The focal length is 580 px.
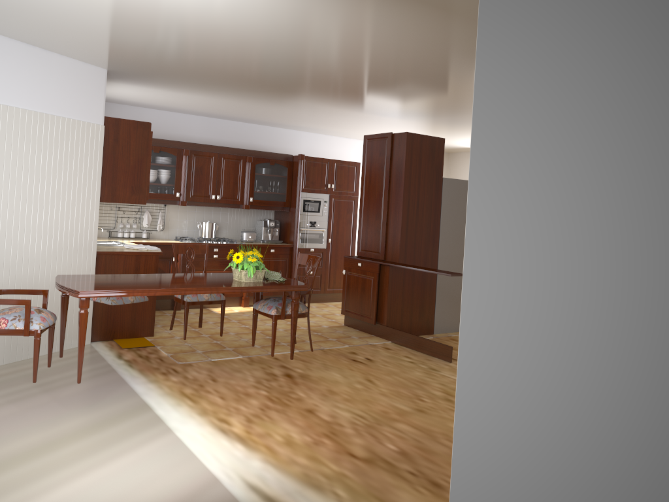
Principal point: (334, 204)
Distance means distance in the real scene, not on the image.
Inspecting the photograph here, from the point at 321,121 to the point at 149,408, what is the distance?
4604 mm

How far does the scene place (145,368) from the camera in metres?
4.49

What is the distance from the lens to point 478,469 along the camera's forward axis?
1587 millimetres

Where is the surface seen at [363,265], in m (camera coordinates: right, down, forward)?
(0.32, 0.66, 6.31)

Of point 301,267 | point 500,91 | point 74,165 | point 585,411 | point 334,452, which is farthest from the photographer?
point 301,267

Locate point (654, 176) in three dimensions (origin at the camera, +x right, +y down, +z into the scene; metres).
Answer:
(1.15, -0.10, 2.07)

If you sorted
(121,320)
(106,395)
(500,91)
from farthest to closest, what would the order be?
(121,320) > (106,395) > (500,91)

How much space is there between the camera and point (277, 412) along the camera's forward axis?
12.2 feet

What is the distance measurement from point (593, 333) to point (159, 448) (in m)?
2.32

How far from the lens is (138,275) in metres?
4.18

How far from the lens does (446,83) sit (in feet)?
16.1

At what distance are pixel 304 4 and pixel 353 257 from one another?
3.71 m

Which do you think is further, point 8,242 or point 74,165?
point 74,165

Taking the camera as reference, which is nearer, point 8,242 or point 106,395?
point 106,395

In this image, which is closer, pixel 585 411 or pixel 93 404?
pixel 585 411

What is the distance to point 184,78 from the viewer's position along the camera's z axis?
5.32 metres

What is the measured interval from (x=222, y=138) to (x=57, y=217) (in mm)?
3305

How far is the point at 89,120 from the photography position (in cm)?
502

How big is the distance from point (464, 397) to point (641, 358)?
0.90 metres

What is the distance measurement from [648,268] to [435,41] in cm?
216

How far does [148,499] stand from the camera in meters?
2.55

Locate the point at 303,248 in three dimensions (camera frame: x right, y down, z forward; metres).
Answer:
(-0.43, 0.59, 7.93)

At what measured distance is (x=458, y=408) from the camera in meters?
1.54
